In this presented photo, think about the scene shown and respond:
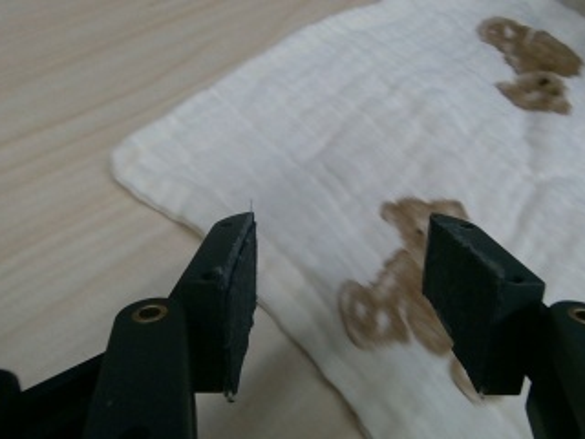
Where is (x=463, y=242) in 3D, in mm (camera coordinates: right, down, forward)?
(37, 5, 84)

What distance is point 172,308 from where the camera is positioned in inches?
2.76

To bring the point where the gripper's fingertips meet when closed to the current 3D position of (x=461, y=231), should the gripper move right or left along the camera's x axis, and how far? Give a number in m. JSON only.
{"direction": "right", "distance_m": 0.025}

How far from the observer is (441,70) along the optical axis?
218 mm

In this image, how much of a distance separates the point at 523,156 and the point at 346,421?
14.9 centimetres

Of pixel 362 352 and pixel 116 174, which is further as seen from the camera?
pixel 116 174

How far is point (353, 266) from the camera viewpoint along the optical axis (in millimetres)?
157

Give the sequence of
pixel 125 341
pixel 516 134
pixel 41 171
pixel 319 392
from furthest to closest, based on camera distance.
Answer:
pixel 516 134 → pixel 41 171 → pixel 319 392 → pixel 125 341

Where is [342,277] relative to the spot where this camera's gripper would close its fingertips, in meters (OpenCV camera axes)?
(0.006, 0.015, 0.041)

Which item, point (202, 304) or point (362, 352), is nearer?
point (202, 304)

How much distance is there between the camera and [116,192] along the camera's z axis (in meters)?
0.168

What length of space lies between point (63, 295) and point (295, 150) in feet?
0.361

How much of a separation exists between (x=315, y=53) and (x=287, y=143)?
0.067m

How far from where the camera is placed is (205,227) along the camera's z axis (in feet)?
0.533

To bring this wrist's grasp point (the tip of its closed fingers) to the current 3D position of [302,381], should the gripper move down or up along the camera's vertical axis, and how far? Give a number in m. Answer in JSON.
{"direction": "down", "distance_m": 0.048}

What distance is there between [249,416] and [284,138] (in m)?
0.118

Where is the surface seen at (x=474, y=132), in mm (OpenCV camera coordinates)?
(92, -44, 196)

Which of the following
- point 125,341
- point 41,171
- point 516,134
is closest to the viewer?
point 125,341

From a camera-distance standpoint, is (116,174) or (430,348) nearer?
(430,348)

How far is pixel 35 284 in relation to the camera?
0.147m

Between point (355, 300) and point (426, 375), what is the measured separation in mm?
36

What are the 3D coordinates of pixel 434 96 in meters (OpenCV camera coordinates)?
(0.075, -0.066, 0.208)

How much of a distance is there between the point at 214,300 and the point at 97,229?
108mm

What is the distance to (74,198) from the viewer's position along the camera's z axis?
0.544 feet

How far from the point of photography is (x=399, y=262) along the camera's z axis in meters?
0.159

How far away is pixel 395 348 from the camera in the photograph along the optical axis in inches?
5.59

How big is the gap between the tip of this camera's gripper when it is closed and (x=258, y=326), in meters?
0.051
